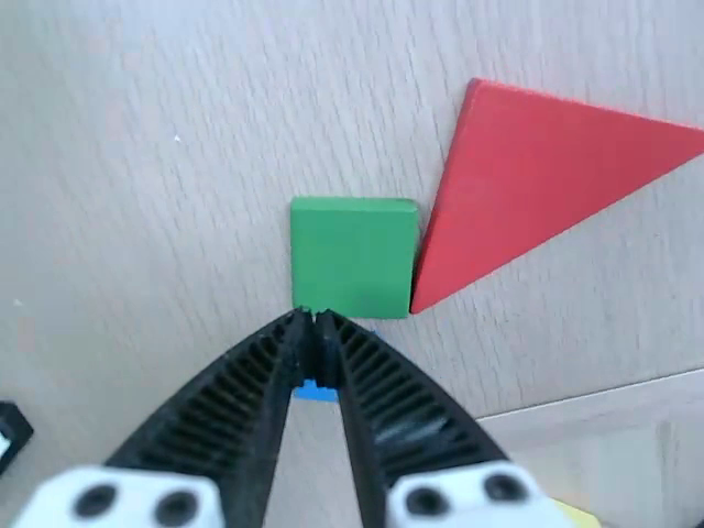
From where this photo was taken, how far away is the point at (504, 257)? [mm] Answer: Roughly 148 millimeters
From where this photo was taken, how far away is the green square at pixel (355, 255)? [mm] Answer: Roughly 146 millimeters
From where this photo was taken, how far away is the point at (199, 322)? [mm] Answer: Roughly 163 millimeters
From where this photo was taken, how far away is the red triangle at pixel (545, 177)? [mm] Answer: Roughly 137 millimeters
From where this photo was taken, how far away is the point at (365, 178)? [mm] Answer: Roughly 144 millimeters
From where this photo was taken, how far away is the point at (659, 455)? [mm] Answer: Roughly 184 millimeters
